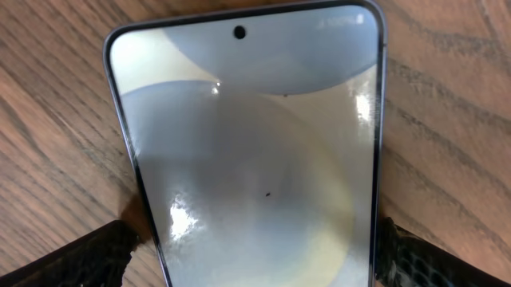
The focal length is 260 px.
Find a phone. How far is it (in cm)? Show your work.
Pixel: (247, 87)
Edge pixels: (126, 143), (380, 143)
Apparent size = 380 − 126 = 254 px
Real size ≈ 8.3 cm
Depth = focal length × real size ÷ apparent size = 260 × 8.3 ÷ 254 = 8.5 cm
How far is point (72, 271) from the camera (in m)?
0.068
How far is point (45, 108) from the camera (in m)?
0.083
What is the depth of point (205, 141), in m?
0.083
